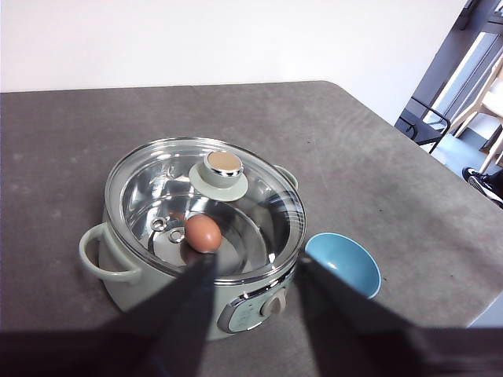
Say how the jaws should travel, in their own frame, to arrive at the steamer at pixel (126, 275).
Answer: Left 12.6 cm; down 12.8 cm; forward 18.1 cm.
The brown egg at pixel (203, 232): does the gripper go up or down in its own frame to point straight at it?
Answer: Down.
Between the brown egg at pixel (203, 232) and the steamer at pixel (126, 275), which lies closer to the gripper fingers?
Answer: The steamer.
